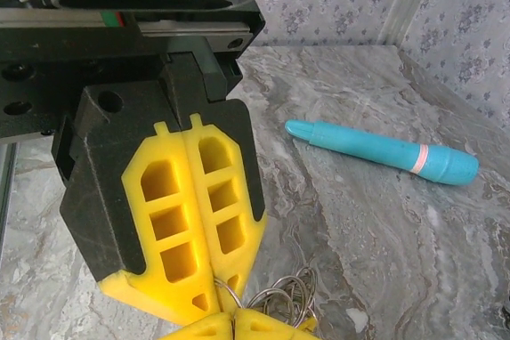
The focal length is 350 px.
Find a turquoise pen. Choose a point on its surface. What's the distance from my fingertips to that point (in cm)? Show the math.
Where the fingertips would meet: pixel (233, 329), depth: about 9.3 cm
Turquoise pen: pixel (438, 164), depth: about 41.4 cm
Ahead = object depth - fingertip depth = 41.4 - 9.3 = 32.1 cm
Right of the fingertips: about 25.0 cm
Down from the fingertips: about -7.6 cm
Total distance = sqrt(ahead^2 + right^2 + down^2) = sqrt(32.1^2 + 25.0^2 + (-7.6)^2) = 41.4 cm
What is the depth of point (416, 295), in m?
0.326
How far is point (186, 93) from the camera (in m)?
0.097
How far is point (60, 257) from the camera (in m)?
0.309
